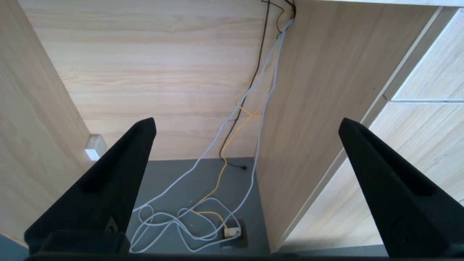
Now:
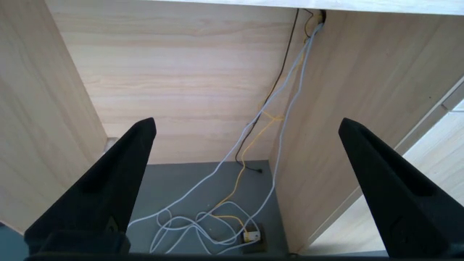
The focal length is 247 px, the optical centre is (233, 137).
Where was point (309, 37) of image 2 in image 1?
[281, 32]
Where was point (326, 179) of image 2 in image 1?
[297, 174]
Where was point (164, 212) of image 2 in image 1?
[146, 207]
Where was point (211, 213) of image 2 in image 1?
[193, 209]
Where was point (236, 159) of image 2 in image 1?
[220, 156]
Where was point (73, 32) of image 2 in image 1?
[47, 28]
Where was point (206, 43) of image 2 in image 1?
[180, 39]
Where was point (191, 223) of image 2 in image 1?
[172, 219]
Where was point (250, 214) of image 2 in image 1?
[231, 211]
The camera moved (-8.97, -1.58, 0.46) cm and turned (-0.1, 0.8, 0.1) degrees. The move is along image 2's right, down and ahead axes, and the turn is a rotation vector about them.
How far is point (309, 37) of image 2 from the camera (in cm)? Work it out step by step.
Same point in image 1: (281, 32)
Lens distortion: small
With the camera's turn undone = (281, 32) rotated by (0.1, -0.8, -0.1) degrees = (277, 32)
Shift in x = 277 - 309 = -32 px
Pixels from centre = 277 - 233 = 44 px
Depth = (focal length × move right - pixels from centre × move ahead) / shift = (247 × (-8.97) - 44 × 0.46) / (-32) = (-2215.59 - 20.24) / (-32) = -2235.83 / (-32) = 69.9 cm
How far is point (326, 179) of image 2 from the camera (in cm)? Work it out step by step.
Same point in image 1: (297, 174)
Lens distortion: small
With the camera's turn undone = (297, 174) rotated by (0.1, -0.8, -0.1) degrees = (293, 173)
Shift in x = 293 - 326 = -33 px
Pixels from centre = 293 - 233 = 60 px
Depth = (focal length × move right - pixels from centre × move ahead) / shift = (247 × (-8.97) - 60 × 0.46) / (-33) = (-2215.59 - 27.6) / (-33) = -2243.19 / (-33) = 68.0 cm
